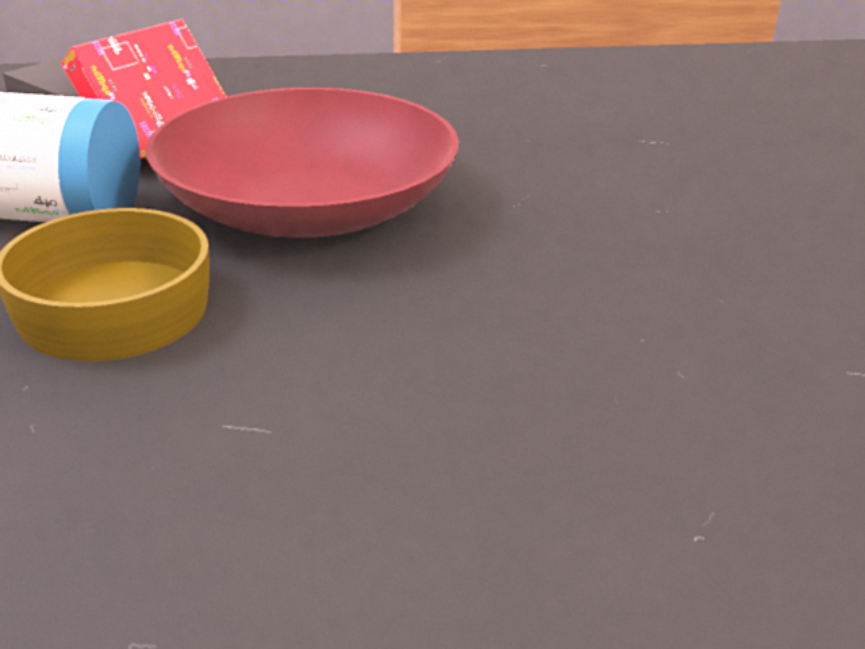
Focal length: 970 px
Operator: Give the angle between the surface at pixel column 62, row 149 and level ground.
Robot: ~56 degrees
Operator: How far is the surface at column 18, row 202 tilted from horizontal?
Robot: ~71 degrees
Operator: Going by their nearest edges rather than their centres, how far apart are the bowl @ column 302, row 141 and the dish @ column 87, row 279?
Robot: ~0.5 inches
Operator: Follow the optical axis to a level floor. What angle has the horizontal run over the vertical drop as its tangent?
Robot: ~57 degrees
